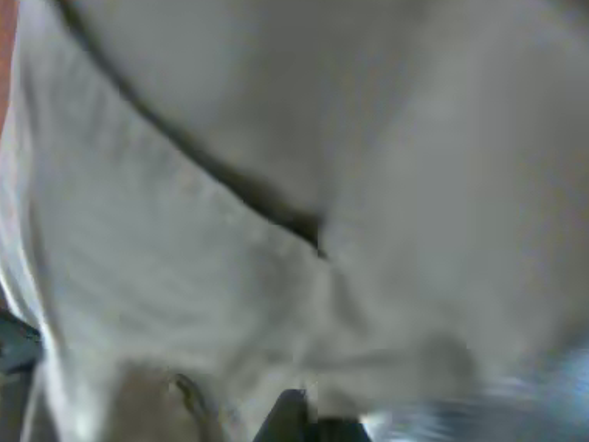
Operator: Camera-to-shorts at (211, 231) range? Roughly is fine. Say it as you would aloud.
Robot: one hundred eighty-eight millimetres
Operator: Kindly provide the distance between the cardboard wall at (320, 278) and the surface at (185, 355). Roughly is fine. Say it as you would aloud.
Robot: cardboard wall not found
